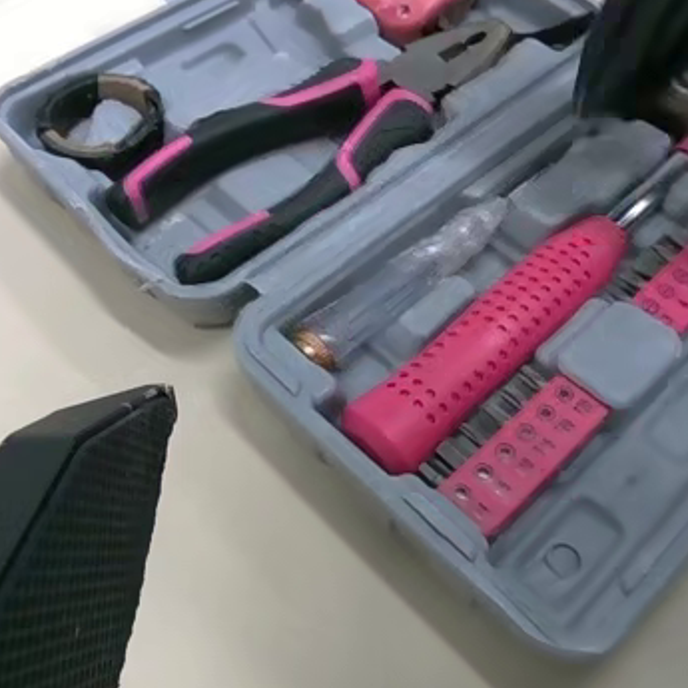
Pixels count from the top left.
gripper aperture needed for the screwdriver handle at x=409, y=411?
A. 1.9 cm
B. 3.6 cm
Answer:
A
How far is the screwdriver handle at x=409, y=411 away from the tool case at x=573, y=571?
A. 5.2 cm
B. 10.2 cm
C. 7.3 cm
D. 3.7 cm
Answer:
A
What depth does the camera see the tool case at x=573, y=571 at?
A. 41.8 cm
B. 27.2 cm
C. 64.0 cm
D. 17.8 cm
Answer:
D
